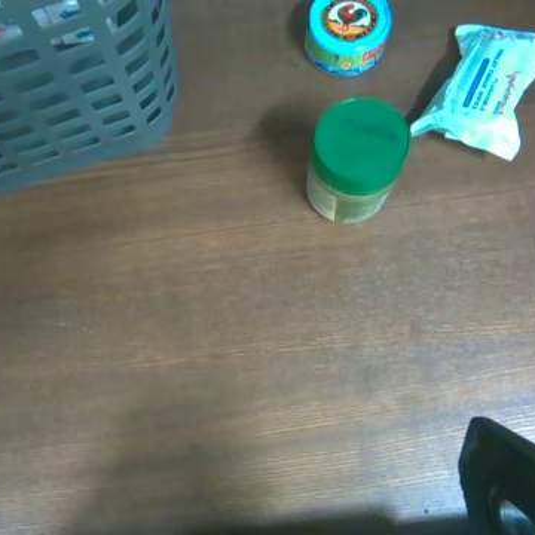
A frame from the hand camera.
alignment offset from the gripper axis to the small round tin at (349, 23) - 11.6 centimeters to the right, 9.1 centimeters up
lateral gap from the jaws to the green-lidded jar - 10.1 centimeters to the right
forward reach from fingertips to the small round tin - 40.6 centimeters
